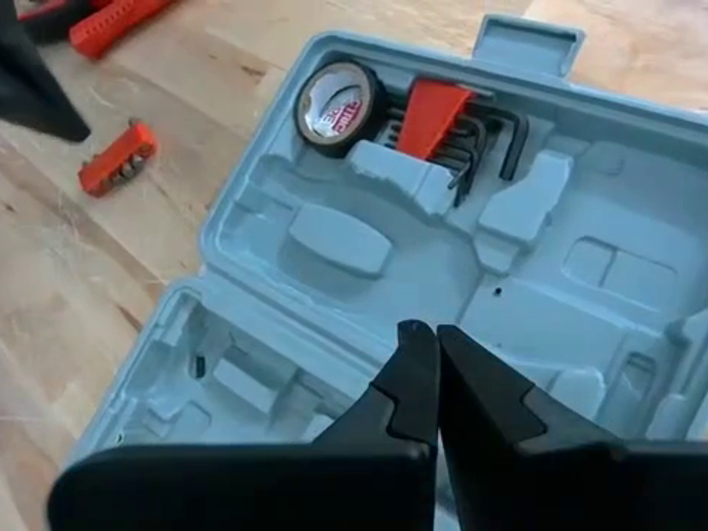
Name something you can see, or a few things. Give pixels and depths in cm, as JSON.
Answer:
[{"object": "tape measure", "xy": [332, 106], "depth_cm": 22.9}]

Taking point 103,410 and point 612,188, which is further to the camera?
point 103,410

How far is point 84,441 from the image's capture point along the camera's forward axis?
0.224m

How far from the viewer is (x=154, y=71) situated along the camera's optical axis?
308mm

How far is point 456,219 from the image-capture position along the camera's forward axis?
193 mm

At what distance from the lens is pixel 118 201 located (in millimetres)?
288

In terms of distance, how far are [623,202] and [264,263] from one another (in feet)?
0.503

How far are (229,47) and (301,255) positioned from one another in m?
0.148

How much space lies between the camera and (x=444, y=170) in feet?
0.629

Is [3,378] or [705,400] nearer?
[705,400]

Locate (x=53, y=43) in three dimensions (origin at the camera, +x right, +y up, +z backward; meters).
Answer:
(-0.215, 0.160, -0.364)

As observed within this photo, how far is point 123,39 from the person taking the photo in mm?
332

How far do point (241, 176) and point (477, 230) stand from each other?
0.373 ft

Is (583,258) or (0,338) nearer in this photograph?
(583,258)

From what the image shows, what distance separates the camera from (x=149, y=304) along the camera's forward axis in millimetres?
256

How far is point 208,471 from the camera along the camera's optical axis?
0.034 meters

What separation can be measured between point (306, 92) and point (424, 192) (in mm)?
81

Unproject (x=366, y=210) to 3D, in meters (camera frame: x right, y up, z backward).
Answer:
(0.006, 0.024, -0.213)
